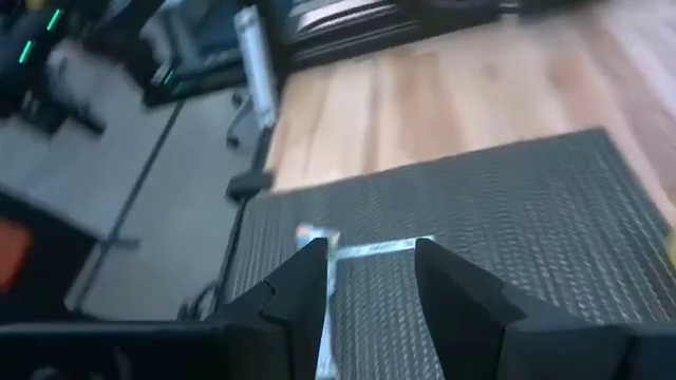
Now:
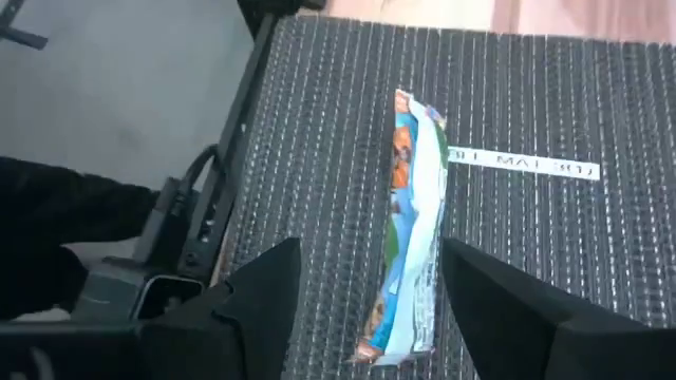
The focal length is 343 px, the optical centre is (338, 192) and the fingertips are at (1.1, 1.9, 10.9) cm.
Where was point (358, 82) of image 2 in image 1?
[290, 228]
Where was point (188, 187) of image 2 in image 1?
[195, 307]
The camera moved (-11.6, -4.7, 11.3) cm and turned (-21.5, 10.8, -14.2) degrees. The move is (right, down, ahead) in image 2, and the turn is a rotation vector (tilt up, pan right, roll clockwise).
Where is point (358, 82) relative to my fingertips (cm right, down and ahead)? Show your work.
In image 1: (290, 228)
Lens distortion: small
Without the rotation = (290, 228) rotated by (21.5, -10.8, 14.2) degrees = (227, 73)
Disparity in x = 227 − 358 = -131 px
Pixels from centre = 227 − 338 = -111 px
Depth = (focal length × move right − pixels from centre × move ahead) / disparity = (343 × (-11.6) − (-111) × 11.3) / (-131) = (-3978.8 − (-1254.3)) / (-131) = -2724.5 / (-131) = 20.8 cm
Right of the camera = (x − centre x) × depth / focal length = (358 − 338) × 20.8 / 343 = 1.2 cm
Down from the camera = (y − centre y) × depth / focal length = (82 − 192) × 20.8 / 343 = -6.7 cm
Offset = (right, down, depth) − fingertips = (1.2, -6.7, 20.8) − (1.1, 1.9, 10.9) = (0.1, -8.6, 9.9) cm
If I closed now, would that point be between the fingertips? no
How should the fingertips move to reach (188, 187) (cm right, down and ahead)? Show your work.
In image 1: (195, 307)
Lens distortion: small
Without the rotation = (195, 307) rotated by (21.5, -10.8, 14.2) degrees = (108, 131)
Disparity in x = 108 − 188 = -80 px
Pixels from centre = 108 − 338 = -230 px
Depth = (focal length × move right − pixels from centre × move ahead) / disparity = (343 × (-11.6) − (-230) × 11.3) / (-80) = (-3978.8 − (-2599)) / (-80) = -1379.8 / (-80) = 17.2 cm
Right of the camera = (x − centre x) × depth / focal length = (188 − 338) × 17.2 / 343 = -7.5 cm
Down from the camera = (y − centre y) × depth / focal length = (187 − 192) × 17.2 / 343 = -0.3 cm
Offset = (right, down, depth) − fingertips = (-7.5, -0.3, 17.2) − (1.1, 1.9, 10.9) = (-8.6, -2.2, 6.3) cm
If I closed now, would that point be between the fingertips? no
